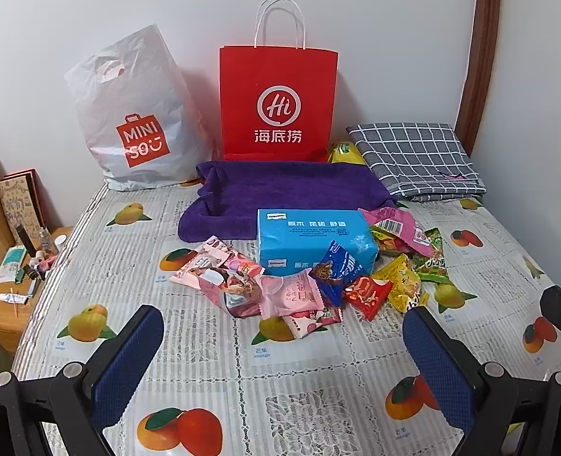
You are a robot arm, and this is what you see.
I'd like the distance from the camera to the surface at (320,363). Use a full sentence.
As far as I can tell, the surface at (320,363) is 27.8 centimetres from the camera.
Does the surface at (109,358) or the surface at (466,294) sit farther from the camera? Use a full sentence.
Of the two, the surface at (109,358) and the surface at (466,294), the farther is the surface at (466,294).
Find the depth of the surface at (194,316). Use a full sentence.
The depth of the surface at (194,316) is 32.3 centimetres.
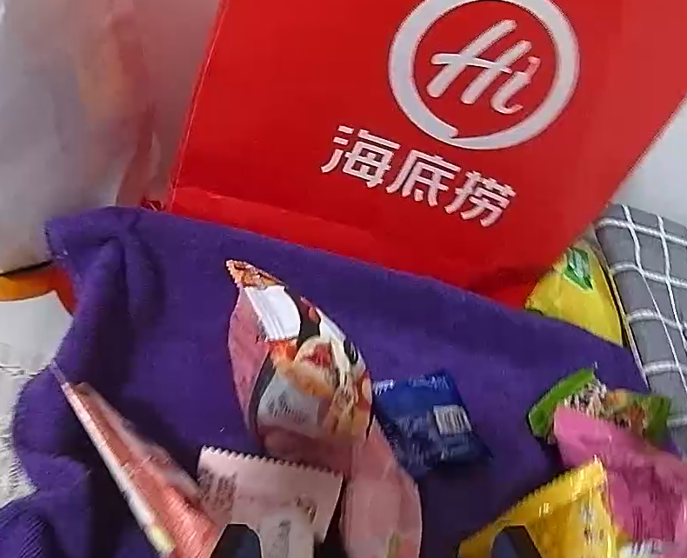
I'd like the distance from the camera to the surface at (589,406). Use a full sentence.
As far as I can tell, the surface at (589,406) is 27.1 centimetres from the camera.
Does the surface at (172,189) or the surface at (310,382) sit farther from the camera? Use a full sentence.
Of the two, the surface at (172,189) and the surface at (310,382), the farther is the surface at (172,189).
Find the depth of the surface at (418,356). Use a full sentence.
The depth of the surface at (418,356) is 28.7 centimetres.
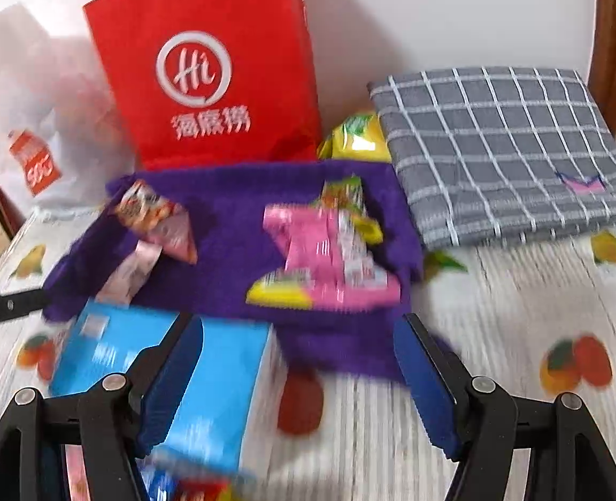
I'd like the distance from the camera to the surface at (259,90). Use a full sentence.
As far as I can tell, the surface at (259,90) is 30.0 centimetres from the camera.
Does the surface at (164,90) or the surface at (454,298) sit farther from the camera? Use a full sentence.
Of the two, the surface at (164,90) and the surface at (454,298), the farther is the surface at (164,90).
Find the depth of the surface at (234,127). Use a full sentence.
The depth of the surface at (234,127) is 33.4 centimetres.
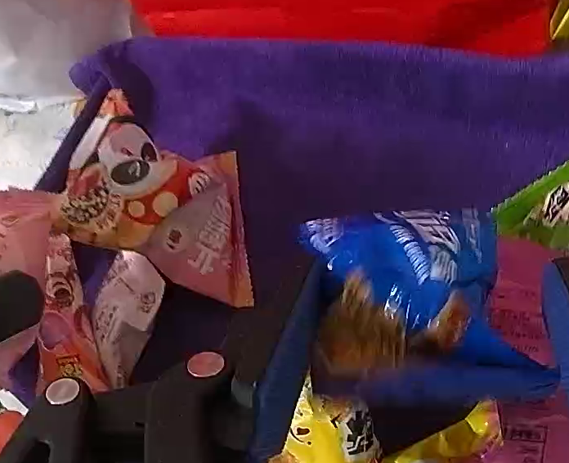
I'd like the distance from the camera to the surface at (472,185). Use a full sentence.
As far as I can tell, the surface at (472,185) is 19.7 centimetres from the camera.
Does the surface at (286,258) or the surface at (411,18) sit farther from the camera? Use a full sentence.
Of the two, the surface at (286,258) and the surface at (411,18), the farther is the surface at (286,258).
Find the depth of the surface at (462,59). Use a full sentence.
The depth of the surface at (462,59) is 18.8 centimetres.
